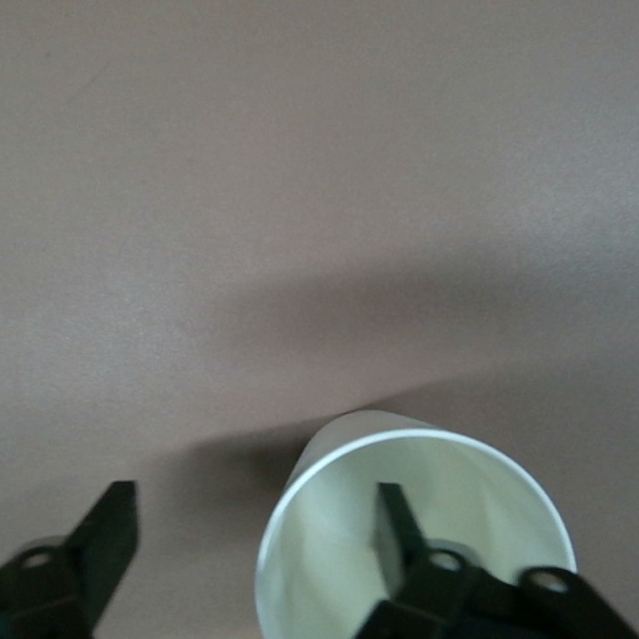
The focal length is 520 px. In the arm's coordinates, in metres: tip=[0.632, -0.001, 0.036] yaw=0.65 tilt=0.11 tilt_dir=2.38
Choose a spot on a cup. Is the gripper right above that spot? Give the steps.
Cup: at (474, 499)
Where the gripper would land: (264, 483)
Error right in the picture: about 0.077 m
Error up in the picture: about -0.002 m
Picture right, in the arm's axes = (cos(yaw), sin(yaw)) = (cos(0.65), sin(0.65)) = (0.796, 0.605)
Picture up, in the arm's axes = (-sin(yaw), cos(yaw)) = (-0.605, 0.796)
Move = error right * picture right + error up * picture up = 0.077 * (0.796, 0.605) + (-0.002) * (-0.605, 0.796) = (0.063, 0.045) m
New position = tip + move = (0.632, -0.001) + (0.063, 0.045) = (0.695, 0.044) m
Distance to move = sqrt(0.063^2 + 0.045^2) = 0.077 m
Lined up (within 0.02 m)? 0.077 >= 0.02, so no
